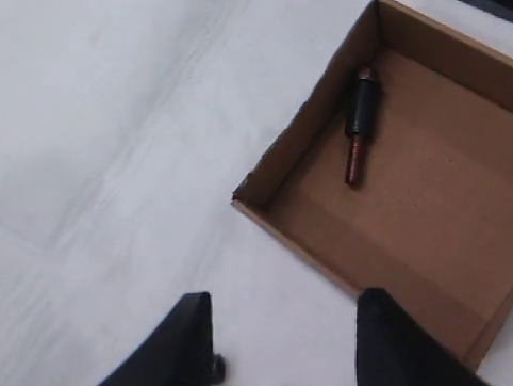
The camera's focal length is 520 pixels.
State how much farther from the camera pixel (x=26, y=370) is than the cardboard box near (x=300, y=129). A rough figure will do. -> About 51 mm.
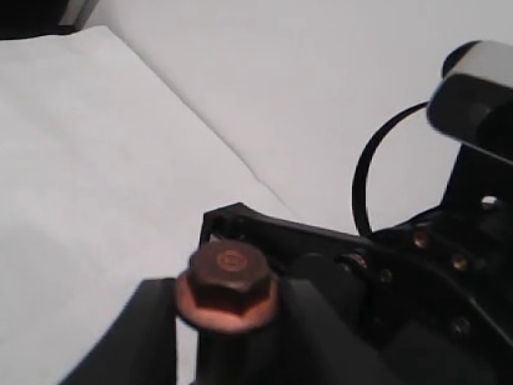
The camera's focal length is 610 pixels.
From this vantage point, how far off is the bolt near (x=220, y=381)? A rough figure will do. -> About 106 mm.
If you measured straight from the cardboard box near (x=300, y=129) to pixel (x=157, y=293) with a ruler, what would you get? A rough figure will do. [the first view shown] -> About 147 mm.
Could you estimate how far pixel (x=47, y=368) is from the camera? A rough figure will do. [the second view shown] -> About 444 mm.
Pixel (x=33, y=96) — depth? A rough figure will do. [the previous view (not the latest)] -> About 417 mm.
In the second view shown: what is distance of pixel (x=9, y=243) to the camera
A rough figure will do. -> About 496 mm.
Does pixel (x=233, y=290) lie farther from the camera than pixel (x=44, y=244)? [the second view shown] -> Nope.
